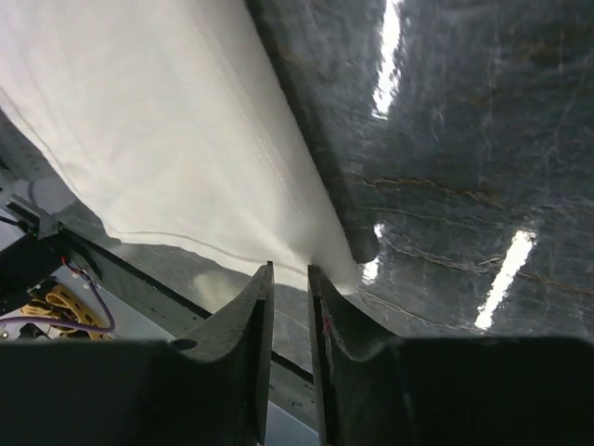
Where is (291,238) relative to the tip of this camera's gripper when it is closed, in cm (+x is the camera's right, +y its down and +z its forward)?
(0.0, -1.5, 0.7)

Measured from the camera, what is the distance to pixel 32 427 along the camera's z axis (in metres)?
0.03

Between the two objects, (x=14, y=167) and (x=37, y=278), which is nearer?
(x=14, y=167)

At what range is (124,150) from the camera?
201 mm

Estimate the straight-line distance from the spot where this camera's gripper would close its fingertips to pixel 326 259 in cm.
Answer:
1.7

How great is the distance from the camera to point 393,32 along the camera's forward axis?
91 mm

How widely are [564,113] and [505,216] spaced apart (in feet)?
0.11

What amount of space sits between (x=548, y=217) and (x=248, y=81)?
0.325 feet

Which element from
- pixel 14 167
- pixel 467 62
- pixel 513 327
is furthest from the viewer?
pixel 14 167

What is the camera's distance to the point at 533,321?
0.12 meters

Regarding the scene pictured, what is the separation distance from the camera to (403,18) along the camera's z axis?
87mm

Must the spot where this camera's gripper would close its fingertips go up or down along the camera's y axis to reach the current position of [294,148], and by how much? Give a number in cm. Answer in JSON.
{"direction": "up", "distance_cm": 4.8}

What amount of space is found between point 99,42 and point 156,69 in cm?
3.4

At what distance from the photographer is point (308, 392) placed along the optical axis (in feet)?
1.03

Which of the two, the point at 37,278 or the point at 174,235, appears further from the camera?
the point at 37,278

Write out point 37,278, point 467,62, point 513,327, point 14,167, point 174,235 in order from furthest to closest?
point 37,278, point 14,167, point 174,235, point 513,327, point 467,62

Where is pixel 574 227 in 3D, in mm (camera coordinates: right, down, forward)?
(75, 1, 97)

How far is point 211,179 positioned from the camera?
0.556ft

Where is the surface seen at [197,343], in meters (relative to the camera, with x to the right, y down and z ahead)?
(-0.020, 0.024, 0.074)

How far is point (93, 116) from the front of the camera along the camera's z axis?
0.647 feet

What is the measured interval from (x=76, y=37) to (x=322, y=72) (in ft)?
0.41

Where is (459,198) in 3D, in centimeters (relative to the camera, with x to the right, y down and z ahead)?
(5.0, -0.8, 11.1)

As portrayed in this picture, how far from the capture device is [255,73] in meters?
0.12

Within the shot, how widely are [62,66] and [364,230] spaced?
0.17m

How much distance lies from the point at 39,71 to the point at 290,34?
170mm

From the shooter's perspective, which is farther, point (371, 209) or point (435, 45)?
point (371, 209)

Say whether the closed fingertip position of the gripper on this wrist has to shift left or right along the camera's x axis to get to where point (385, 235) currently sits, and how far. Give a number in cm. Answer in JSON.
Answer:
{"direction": "right", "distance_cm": 3.7}
